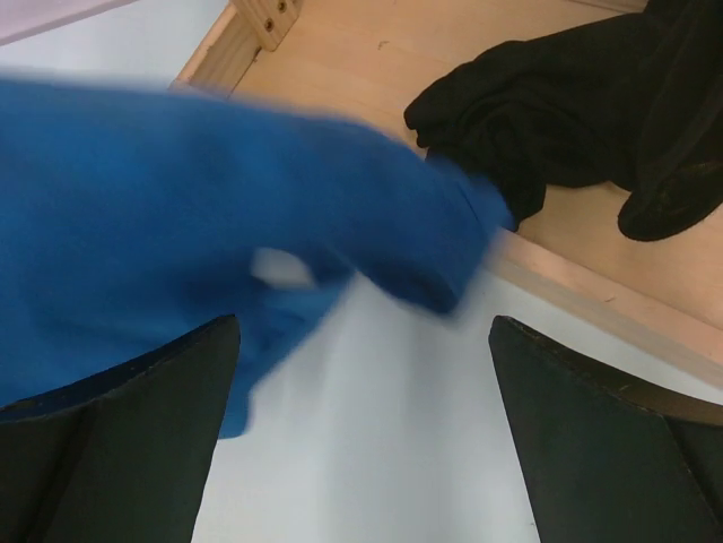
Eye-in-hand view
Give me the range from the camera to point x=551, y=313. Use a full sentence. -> The estimated depth of point x=551, y=313 from the camera is 29.4 cm.
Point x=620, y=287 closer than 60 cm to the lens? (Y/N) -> Y
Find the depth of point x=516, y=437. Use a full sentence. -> The range from the camera to point x=516, y=437 is 12.6 cm.
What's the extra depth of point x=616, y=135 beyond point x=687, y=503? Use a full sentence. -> With point x=687, y=503 set to zero depth, point x=616, y=135 sits at 19.2 cm.
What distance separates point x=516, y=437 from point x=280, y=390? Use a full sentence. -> Measured in 3D, the distance from point x=516, y=437 to point x=280, y=390 is 24.2 cm.
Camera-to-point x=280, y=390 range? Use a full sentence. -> Seen from the camera, point x=280, y=390 lies at a depth of 33.8 cm.
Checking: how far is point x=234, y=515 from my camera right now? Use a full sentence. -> In this image, the depth of point x=234, y=515 is roughly 32.3 cm.
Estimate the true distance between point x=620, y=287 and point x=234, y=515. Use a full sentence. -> In the real scene, point x=620, y=287 and point x=234, y=515 are separated by 30.3 cm, point to point.
